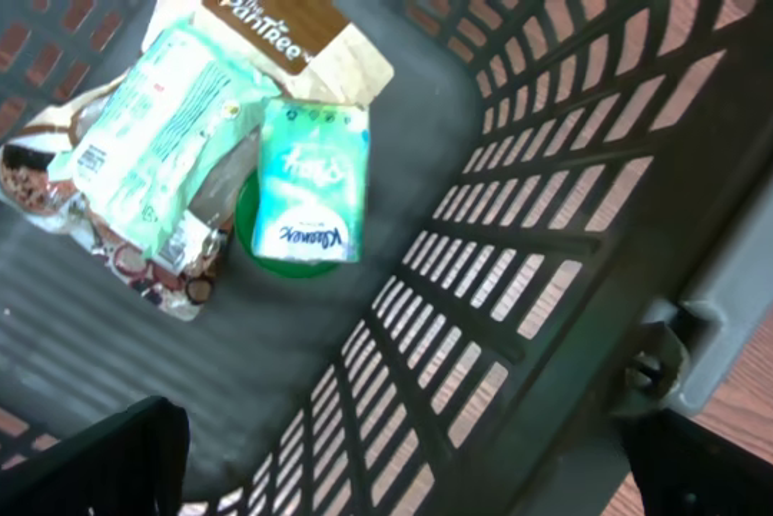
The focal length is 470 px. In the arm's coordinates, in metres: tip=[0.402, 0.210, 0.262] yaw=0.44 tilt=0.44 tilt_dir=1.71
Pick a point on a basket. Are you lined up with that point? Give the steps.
Basket: pixel (560, 215)
Going straight down, the gripper lands at: (356, 294)
Offset right in the image ≈ 0.064 m
Offset up in the image ≈ 0.047 m
Image right, in the arm's axes = (cos(yaw), sin(yaw)) = (cos(0.44), sin(0.44)) = (0.905, 0.426)
Image up, in the arm's axes = (-sin(yaw), cos(yaw)) = (-0.426, 0.905)
Move = offset right · image right + offset up · image up = 0.064 · (0.905, 0.426) + 0.047 · (-0.426, 0.905) = (0.038, 0.070) m
Target = tip + move = (0.402, 0.210) + (0.038, 0.070) = (0.440, 0.280) m
Length of the move = √(0.038² + 0.070²) = 0.080 m
Lined up (within 0.02 m)? 0.080 ≥ 0.02, so no
